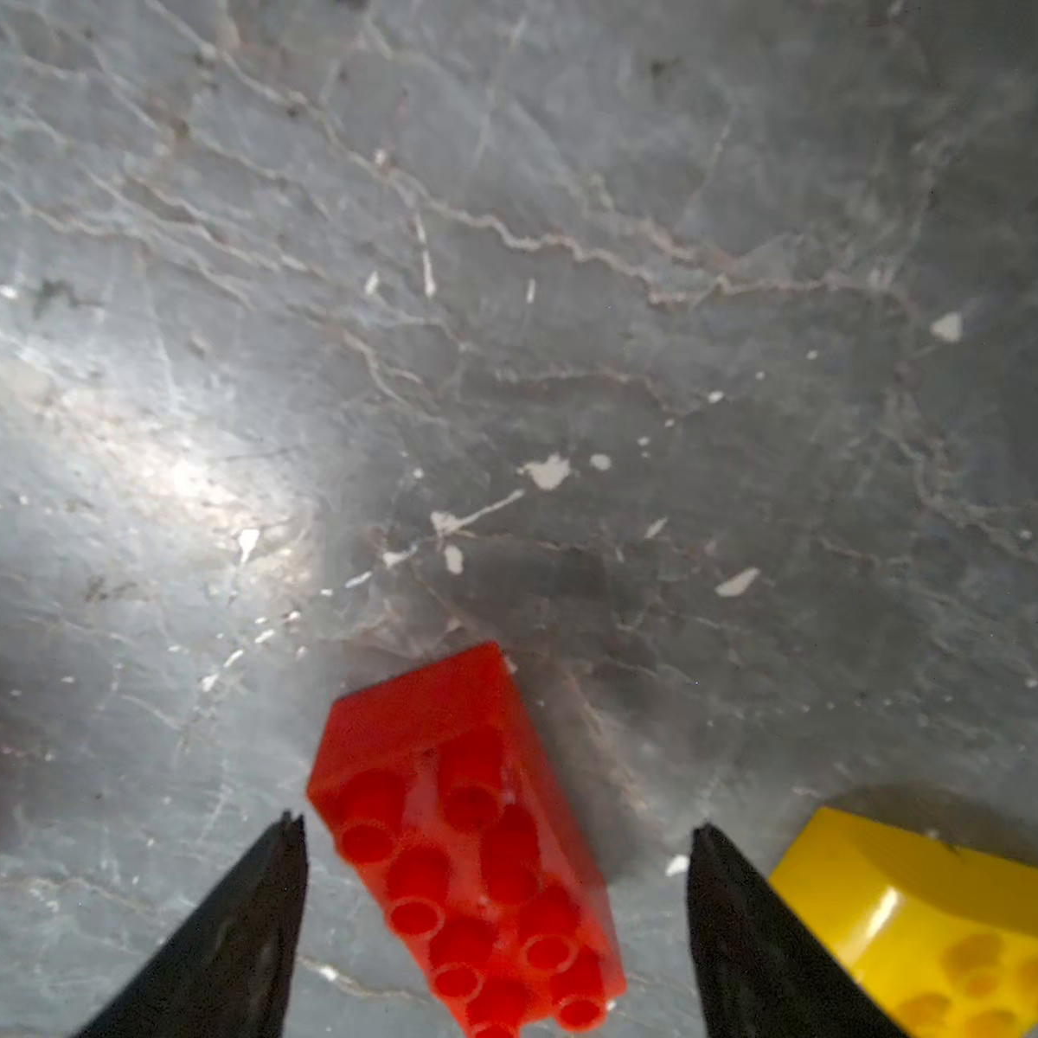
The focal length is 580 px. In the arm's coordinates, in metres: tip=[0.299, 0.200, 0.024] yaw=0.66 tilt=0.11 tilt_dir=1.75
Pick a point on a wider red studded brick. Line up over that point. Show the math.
Wider red studded brick: at (466, 836)
Where the gripper would land: (507, 853)
Error right in the picture ~ -0.006 m
Error up in the picture ~ 0.007 m
Picture right, in the arm's axes = (cos(yaw), sin(yaw)) = (cos(0.66), sin(0.66)) = (0.790, 0.613)
Picture up, in the arm's axes = (-sin(yaw), cos(yaw)) = (-0.613, 0.790)
Move = error right * picture right + error up * picture up = -0.006 * (0.790, 0.613) + 0.007 * (-0.613, 0.790) = (-0.009, 0.002) m
Target = tip + move = (0.299, 0.200) + (-0.009, 0.002) = (0.290, 0.202) m
Distance to move = sqrt((-0.009)**2 + 0.002**2) = 0.009 m
Lined up before the move (within 0.02 m)? 0.009 < 0.02, so yes
